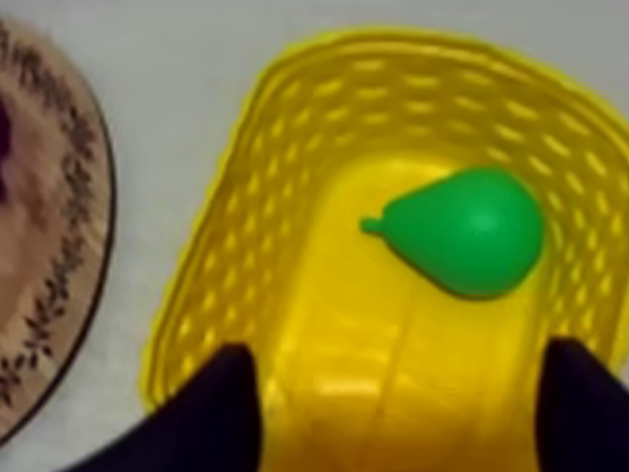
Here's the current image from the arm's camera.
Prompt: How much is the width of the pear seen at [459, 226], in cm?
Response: 6.7cm

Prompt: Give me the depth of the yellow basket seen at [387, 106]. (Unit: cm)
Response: 37.5cm

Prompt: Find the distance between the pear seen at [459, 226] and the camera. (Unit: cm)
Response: 35.7cm

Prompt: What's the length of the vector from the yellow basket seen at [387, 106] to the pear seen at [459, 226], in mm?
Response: 70mm

